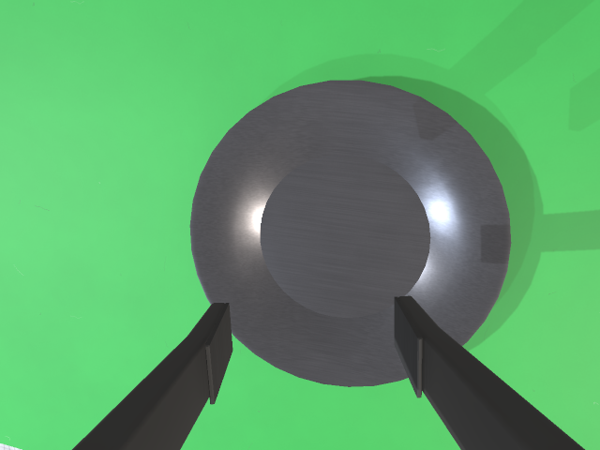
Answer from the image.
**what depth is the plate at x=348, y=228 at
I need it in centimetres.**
23.6 cm

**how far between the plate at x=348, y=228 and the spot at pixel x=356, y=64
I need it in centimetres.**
8.5 cm

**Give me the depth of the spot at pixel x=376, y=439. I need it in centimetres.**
27.1 cm

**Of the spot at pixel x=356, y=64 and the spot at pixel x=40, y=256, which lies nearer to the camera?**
the spot at pixel x=356, y=64

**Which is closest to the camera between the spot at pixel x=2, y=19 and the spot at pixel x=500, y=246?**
the spot at pixel x=500, y=246

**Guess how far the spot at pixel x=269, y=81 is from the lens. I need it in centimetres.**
22.7 cm

